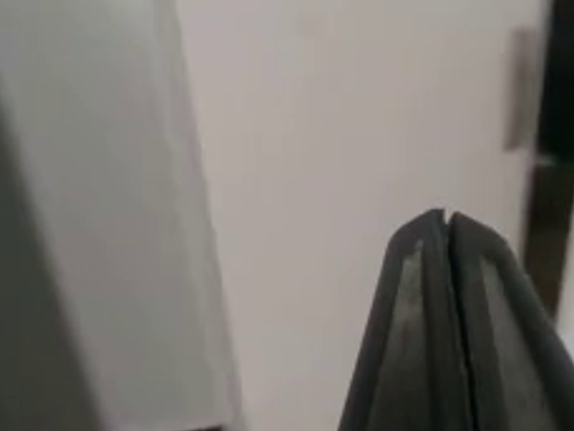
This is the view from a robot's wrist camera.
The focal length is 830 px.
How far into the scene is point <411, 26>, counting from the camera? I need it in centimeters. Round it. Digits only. 48
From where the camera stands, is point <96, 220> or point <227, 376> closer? point <227, 376>
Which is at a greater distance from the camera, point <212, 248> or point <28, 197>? point <28, 197>
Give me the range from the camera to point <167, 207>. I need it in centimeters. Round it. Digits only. 80
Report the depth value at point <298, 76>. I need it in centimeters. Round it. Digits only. 48
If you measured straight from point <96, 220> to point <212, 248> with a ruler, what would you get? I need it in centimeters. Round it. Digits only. 30
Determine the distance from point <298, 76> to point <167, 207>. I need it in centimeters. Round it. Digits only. 35
